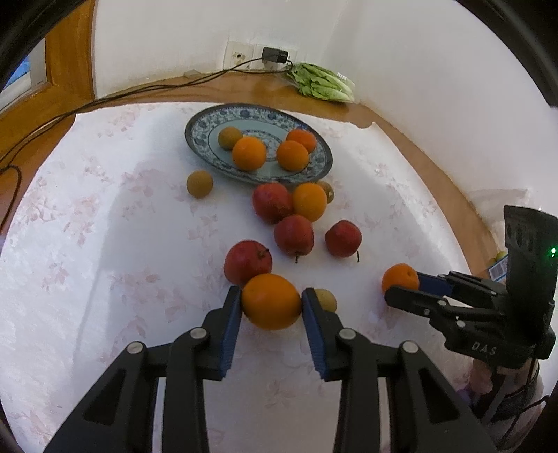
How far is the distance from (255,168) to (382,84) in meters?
0.66

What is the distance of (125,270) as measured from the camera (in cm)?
12.6

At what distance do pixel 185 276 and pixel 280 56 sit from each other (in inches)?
23.32

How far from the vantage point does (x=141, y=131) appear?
209mm

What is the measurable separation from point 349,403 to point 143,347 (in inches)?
2.92

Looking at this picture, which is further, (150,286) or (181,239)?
(181,239)

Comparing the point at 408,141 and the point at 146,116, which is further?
the point at 408,141

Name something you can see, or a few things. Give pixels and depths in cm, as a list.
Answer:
- orange (271, 301): 10.4 cm
- white cloth (105, 272): 12.0 cm
- small brown fruit (326, 300): 13.6 cm
- plate (199, 120): 22.2 cm
- red apple (247, 261): 12.7 cm

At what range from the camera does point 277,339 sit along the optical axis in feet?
0.43

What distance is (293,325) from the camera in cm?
14.0

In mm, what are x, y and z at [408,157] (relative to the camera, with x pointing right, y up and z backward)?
(345, 201, -424)

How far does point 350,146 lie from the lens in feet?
1.02

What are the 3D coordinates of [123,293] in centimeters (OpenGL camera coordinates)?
(-10.0, -3.8, -11.7)

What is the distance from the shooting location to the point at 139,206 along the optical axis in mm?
156

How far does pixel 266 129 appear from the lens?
26.3cm

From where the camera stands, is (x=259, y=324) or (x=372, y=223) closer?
(x=259, y=324)

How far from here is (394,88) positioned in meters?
0.48

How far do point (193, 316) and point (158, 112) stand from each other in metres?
0.29
